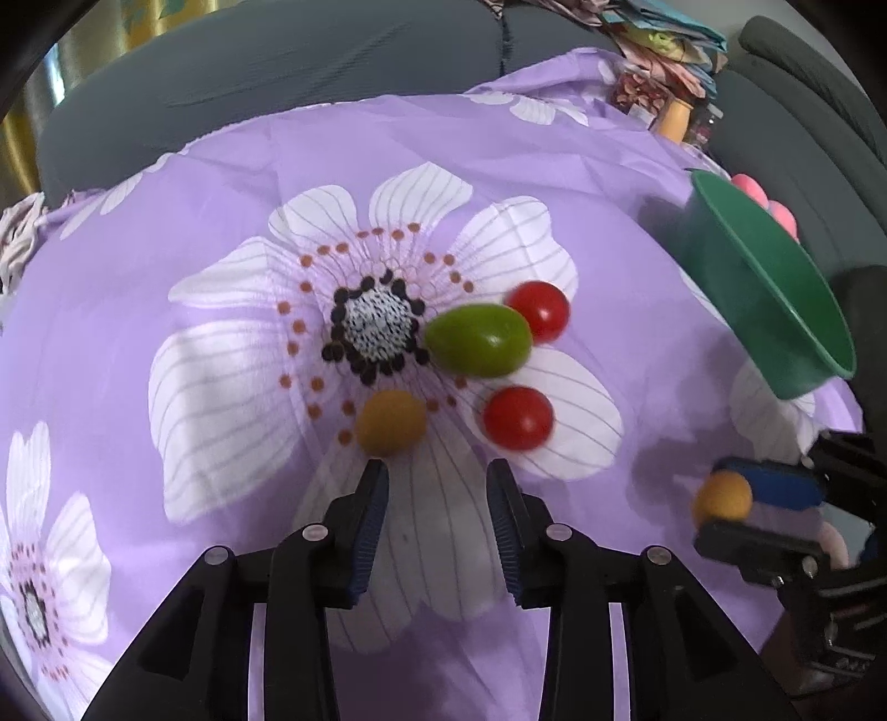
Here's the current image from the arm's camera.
Any idea how wide the dark red tomato @ 519,416 is? Tell me briefly.
=> roughly 2.9 centimetres
Any idea how wide the green mango-like fruit is? Tell me briefly.
=> roughly 3.0 centimetres
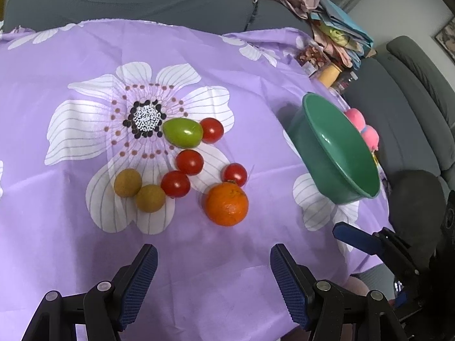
Any idea how wide the yellow-green fruit @ 149,199 is? Tell me briefly.
=> roughly 2.4 centimetres
Any idea how wide the orange @ 226,204 is? Tell me briefly.
=> roughly 4.1 centimetres
